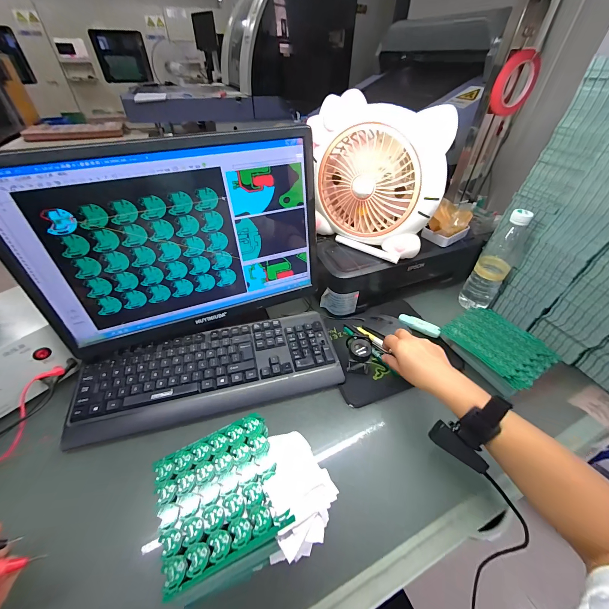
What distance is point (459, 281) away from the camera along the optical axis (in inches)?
27.00

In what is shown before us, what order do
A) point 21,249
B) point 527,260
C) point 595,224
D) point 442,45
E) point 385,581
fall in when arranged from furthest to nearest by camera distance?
point 442,45
point 527,260
point 595,224
point 21,249
point 385,581

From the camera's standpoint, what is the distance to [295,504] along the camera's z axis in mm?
269

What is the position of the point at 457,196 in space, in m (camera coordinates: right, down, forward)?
(0.450, -0.317, 0.802)

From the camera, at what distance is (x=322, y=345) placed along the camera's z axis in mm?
511

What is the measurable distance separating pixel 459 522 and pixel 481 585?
0.271 m

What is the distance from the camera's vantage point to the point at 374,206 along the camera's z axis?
1.731ft

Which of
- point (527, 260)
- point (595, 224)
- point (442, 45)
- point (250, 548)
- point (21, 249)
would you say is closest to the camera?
point (250, 548)

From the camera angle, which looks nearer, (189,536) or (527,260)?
(189,536)

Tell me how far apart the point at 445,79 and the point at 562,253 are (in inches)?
82.61

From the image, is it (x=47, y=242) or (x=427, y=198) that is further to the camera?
(x=427, y=198)

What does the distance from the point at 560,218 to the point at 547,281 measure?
11.4 cm

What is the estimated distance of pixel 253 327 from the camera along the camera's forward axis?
21.03 inches

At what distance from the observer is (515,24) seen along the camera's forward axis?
0.566 m

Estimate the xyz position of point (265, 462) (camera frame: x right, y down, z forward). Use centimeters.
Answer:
(-4.3, 17.4, 30.1)

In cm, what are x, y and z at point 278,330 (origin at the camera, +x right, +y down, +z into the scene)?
(-5.0, 5.1, 52.8)

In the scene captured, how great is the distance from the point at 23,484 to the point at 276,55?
2.810 metres

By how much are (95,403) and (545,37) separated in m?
2.135

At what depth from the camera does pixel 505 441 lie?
1.024ft

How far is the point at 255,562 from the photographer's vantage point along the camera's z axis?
304 mm

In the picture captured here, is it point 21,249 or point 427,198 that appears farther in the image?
point 427,198

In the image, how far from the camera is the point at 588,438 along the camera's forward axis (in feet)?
1.421

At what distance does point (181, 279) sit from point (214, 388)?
0.189 m
